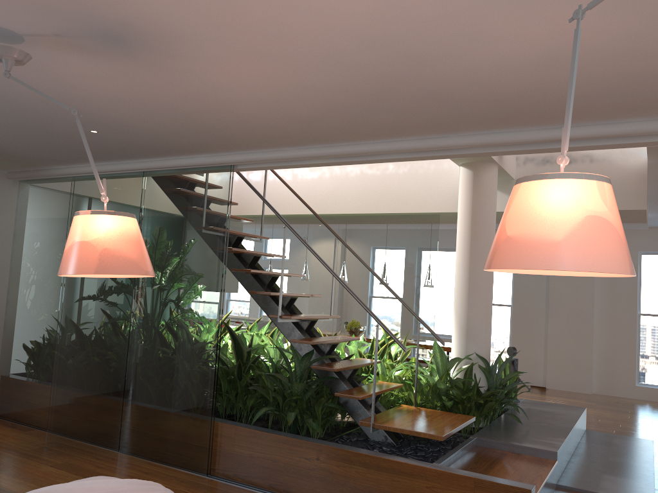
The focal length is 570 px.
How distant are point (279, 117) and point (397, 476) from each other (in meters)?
2.26

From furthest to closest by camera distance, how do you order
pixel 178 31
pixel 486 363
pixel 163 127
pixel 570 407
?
1. pixel 570 407
2. pixel 486 363
3. pixel 163 127
4. pixel 178 31

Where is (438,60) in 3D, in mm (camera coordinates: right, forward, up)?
(443, 2306, 755)

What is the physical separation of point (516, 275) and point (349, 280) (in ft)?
15.4

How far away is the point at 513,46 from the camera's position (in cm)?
214

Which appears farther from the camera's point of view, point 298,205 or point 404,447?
point 298,205

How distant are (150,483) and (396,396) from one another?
9.04 ft

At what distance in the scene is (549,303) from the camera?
31.5 feet

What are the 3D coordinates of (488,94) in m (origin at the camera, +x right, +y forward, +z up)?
(0.74, 2.66, 0.71)

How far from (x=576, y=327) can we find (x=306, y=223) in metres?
5.27

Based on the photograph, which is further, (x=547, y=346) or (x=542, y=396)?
(x=547, y=346)

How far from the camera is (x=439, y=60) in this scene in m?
2.31

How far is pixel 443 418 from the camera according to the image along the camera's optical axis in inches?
161

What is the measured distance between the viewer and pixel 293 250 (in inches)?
271

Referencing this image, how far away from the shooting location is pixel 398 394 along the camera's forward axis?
470 cm

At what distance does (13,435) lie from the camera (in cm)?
483

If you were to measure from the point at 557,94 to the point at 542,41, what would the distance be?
58cm

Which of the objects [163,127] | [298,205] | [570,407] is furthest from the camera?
[298,205]

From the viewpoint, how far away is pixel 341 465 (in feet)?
12.0

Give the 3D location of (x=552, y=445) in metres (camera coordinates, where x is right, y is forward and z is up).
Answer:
(1.63, 4.16, -1.45)

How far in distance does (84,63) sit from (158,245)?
2.16m

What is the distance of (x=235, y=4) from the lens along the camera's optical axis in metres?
1.96

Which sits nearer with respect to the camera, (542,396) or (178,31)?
(178,31)
